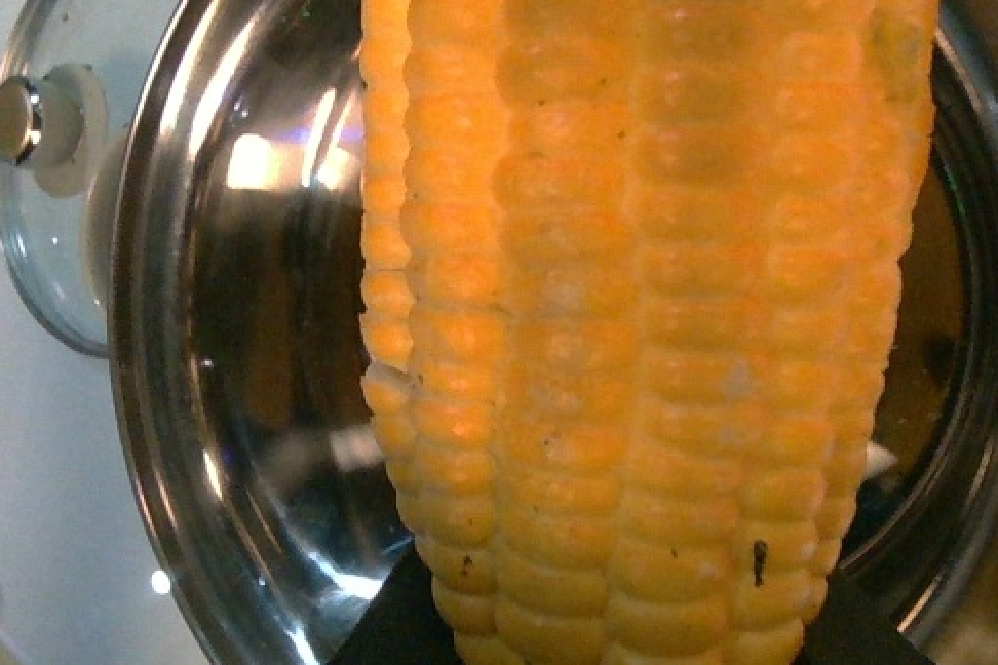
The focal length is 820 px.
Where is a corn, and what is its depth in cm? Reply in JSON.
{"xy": [645, 167], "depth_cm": 5.9}
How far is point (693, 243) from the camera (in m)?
0.059
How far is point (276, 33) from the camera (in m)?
0.231
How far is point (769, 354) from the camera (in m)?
0.060
